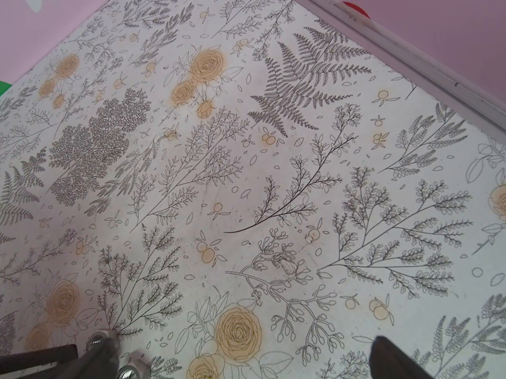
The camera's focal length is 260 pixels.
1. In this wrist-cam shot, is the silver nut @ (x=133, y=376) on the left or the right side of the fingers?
left
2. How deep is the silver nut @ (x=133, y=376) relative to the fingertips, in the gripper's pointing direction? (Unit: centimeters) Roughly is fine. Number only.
7
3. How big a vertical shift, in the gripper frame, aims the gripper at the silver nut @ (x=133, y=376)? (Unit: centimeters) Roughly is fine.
down by 13
